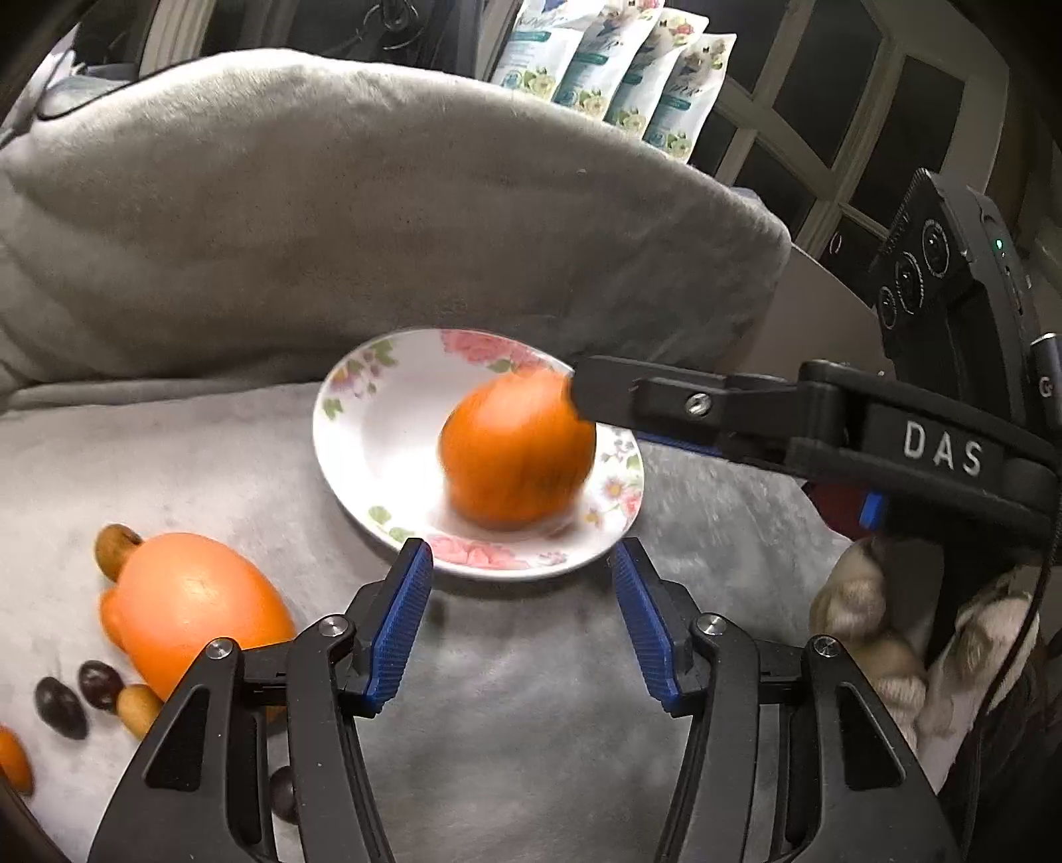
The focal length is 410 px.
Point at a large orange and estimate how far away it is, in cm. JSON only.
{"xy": [514, 445], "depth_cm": 15.2}
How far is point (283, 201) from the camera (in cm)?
14.4
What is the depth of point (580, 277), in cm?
26.6
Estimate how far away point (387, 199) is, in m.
0.170
